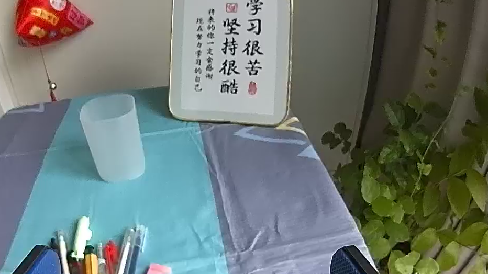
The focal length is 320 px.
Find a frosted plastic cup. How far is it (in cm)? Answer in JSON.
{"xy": [121, 137], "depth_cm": 37.8}
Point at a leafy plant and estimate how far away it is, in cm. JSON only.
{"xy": [414, 194], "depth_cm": 51.2}
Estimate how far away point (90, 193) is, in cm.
40.0
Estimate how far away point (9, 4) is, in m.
0.678
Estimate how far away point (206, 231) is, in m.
0.337
